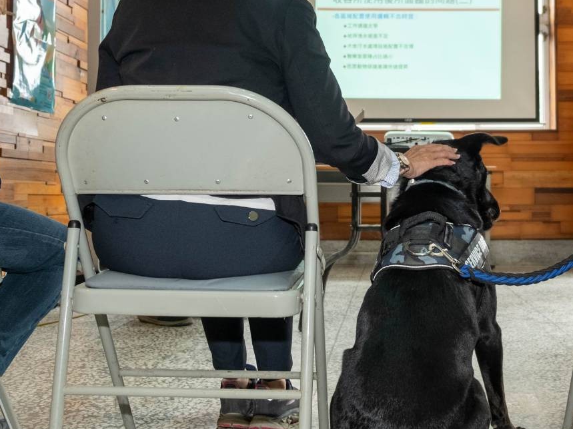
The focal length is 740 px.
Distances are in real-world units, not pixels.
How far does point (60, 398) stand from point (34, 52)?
3453mm

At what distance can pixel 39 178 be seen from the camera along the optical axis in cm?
447

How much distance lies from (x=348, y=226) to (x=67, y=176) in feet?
15.2

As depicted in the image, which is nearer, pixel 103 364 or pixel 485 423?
pixel 485 423

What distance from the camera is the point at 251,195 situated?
135 centimetres

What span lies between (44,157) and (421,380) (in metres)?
3.77

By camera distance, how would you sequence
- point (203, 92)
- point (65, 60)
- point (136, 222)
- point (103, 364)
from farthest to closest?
point (65, 60), point (103, 364), point (136, 222), point (203, 92)

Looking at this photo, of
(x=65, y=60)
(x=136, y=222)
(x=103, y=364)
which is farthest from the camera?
(x=65, y=60)

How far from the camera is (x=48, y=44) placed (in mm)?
4556

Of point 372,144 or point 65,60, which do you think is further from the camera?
point 65,60

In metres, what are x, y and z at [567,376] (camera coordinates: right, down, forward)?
(0.84, 0.49, 2.17)

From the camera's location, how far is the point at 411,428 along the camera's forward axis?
1.15 metres

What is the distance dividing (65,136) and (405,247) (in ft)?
2.02

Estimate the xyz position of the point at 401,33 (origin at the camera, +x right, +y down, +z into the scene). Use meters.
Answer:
(0.91, -1.43, 5.75)

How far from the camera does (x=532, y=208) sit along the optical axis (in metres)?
5.75

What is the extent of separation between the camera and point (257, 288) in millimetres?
1264

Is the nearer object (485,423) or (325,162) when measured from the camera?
(485,423)

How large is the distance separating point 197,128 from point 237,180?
0.35ft

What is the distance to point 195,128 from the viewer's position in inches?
48.4

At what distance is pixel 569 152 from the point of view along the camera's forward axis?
5.66 meters

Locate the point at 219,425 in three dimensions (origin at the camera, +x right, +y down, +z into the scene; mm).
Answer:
(-151, 490, 1794)

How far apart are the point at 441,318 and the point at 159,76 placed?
2.29ft

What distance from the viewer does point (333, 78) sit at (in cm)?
145
